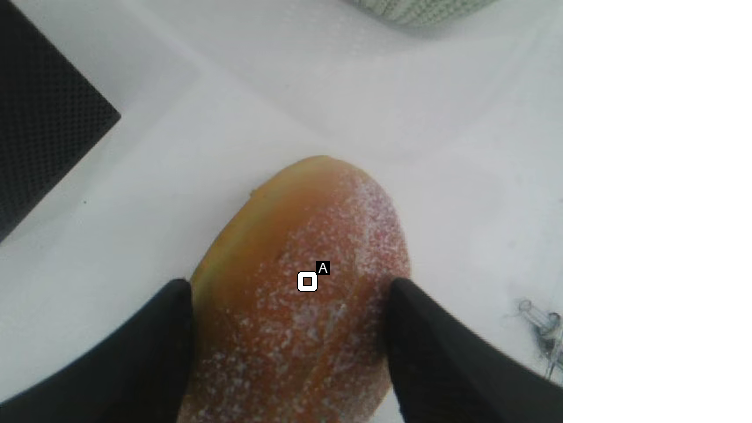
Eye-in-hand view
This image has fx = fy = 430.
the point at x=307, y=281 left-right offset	Right by 0.4cm.
